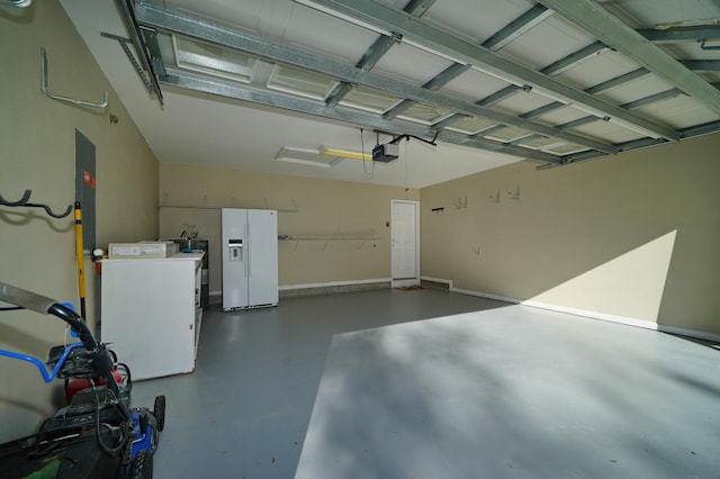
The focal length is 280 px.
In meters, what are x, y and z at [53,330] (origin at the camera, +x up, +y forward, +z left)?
(-0.54, 1.67, 1.84)

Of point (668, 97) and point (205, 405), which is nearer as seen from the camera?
point (205, 405)

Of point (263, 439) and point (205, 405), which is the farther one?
point (205, 405)

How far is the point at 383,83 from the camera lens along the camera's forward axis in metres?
2.28

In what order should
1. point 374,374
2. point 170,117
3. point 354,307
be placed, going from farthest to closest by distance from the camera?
point 354,307 > point 170,117 > point 374,374

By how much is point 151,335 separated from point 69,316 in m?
2.04

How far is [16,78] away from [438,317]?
4.77m

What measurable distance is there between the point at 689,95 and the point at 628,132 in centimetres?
127

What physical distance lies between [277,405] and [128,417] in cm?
118

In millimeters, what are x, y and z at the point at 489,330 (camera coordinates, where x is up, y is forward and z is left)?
(-1258, 3850, -1805)

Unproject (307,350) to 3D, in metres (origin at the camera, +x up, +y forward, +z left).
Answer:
(-1.28, 3.20, 0.60)

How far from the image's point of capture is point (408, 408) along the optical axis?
2.07m

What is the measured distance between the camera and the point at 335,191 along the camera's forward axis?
6664 millimetres

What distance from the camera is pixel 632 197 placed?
13.1 feet

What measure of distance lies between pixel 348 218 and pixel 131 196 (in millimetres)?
4308

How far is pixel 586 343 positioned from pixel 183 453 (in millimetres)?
4135

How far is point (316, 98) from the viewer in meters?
2.72

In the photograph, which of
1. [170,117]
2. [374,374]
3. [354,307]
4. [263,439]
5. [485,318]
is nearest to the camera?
[263,439]

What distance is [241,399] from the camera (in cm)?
222

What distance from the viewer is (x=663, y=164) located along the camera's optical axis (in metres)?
3.75

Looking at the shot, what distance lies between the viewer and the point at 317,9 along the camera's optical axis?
1.60m

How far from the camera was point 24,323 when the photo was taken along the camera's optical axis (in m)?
1.41

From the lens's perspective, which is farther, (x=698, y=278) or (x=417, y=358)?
(x=698, y=278)
